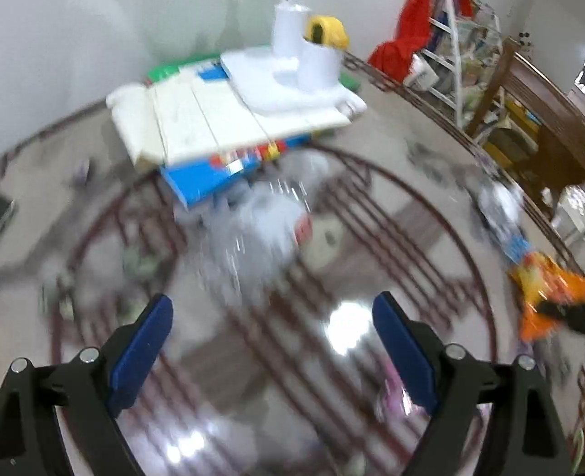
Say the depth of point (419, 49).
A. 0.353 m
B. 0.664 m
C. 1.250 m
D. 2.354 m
B.
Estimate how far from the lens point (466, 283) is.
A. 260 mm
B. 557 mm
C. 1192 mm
A.
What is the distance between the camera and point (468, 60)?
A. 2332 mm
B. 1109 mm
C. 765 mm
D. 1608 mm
C.
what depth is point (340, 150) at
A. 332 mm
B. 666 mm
A.
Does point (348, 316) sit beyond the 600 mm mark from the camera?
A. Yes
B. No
B.
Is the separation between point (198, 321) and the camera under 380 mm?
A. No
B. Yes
B.
